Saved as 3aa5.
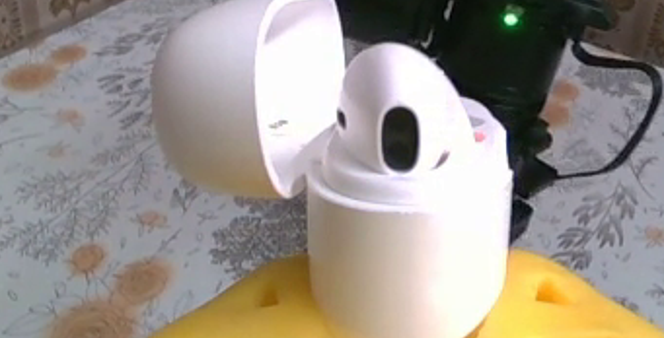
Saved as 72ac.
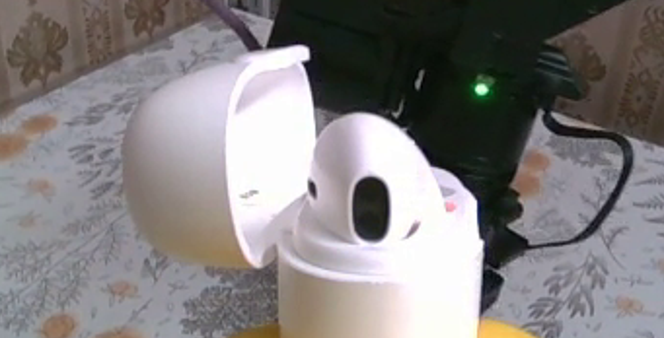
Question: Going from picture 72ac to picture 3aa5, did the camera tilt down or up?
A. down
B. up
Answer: A

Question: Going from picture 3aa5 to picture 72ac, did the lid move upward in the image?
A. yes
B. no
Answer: B

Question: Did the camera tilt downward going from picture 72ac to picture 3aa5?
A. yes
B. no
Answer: A

